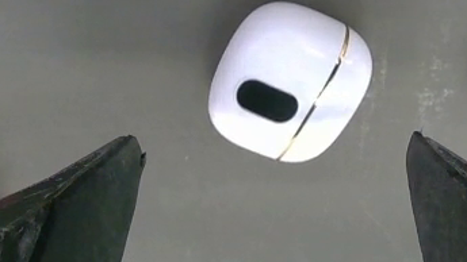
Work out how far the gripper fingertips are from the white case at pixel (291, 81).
2.0 centimeters.
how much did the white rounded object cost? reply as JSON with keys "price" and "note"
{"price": null, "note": "can't tell the price from the photo"}
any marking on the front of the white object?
Yes, there's a dark, pill-shaped patch on it.
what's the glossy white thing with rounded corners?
It looks like a small case, possibly for wireless earbuds.
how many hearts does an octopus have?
An octopus has three hearts.
